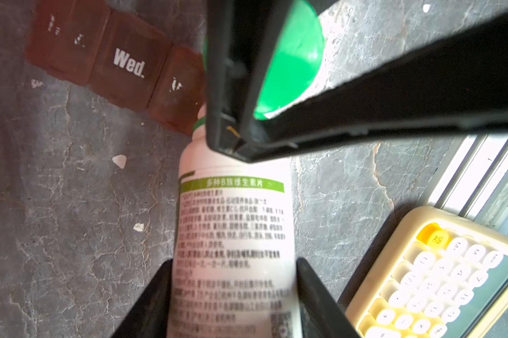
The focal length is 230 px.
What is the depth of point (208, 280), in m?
0.07
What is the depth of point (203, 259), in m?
0.07
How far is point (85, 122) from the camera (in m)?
0.14
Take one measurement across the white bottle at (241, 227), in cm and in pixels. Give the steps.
True size ≈ 4.3 cm
Endpoints: (177, 227), (293, 227)
Size in the image = 293 − 177 = 116 px
